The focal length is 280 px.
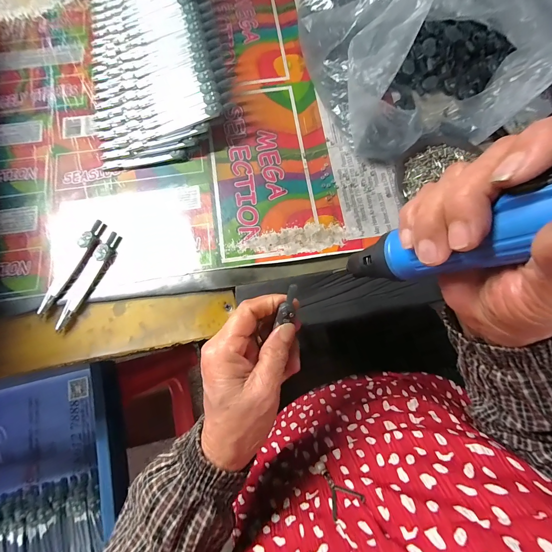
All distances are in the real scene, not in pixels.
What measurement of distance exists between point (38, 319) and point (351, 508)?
32.8 centimetres

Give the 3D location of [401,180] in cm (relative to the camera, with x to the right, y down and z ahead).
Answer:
(13.7, -10.4, 30.4)

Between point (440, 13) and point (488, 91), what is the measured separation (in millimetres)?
112

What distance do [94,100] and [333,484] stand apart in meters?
0.483

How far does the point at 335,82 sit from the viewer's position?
1.015 feet

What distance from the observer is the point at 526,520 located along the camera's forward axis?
0.161 m

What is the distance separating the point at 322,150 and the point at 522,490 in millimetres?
337

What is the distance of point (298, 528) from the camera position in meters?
0.209

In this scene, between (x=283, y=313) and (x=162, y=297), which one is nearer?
(x=283, y=313)

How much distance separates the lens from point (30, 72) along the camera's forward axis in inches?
13.94

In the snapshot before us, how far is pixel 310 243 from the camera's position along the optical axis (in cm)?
29.7

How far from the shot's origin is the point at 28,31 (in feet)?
1.213

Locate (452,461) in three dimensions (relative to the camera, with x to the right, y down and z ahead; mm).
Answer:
(129, 136, 205)

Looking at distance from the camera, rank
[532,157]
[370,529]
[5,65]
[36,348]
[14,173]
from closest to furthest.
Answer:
[532,157]
[370,529]
[36,348]
[14,173]
[5,65]

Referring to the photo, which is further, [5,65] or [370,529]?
[5,65]

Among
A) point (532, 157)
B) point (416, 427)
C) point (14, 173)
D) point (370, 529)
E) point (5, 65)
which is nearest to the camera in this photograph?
point (532, 157)

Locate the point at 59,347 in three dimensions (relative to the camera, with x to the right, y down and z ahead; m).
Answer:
(-0.211, 0.069, 0.273)

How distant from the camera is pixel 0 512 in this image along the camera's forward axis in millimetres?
352

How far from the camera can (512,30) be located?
296 mm

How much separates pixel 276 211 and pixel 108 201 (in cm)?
18.8

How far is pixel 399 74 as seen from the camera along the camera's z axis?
342 millimetres

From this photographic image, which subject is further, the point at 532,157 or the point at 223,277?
the point at 223,277

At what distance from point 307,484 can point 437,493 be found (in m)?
0.104
